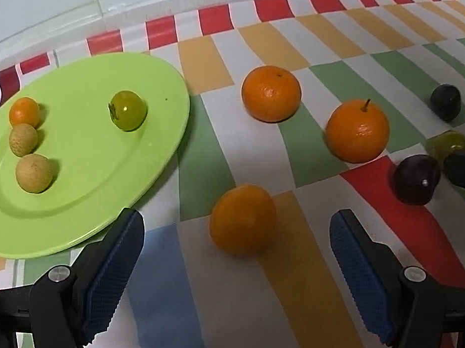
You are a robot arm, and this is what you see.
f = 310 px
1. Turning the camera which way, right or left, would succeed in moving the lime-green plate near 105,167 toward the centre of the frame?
Left
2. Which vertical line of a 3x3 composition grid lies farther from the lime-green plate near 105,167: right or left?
Right
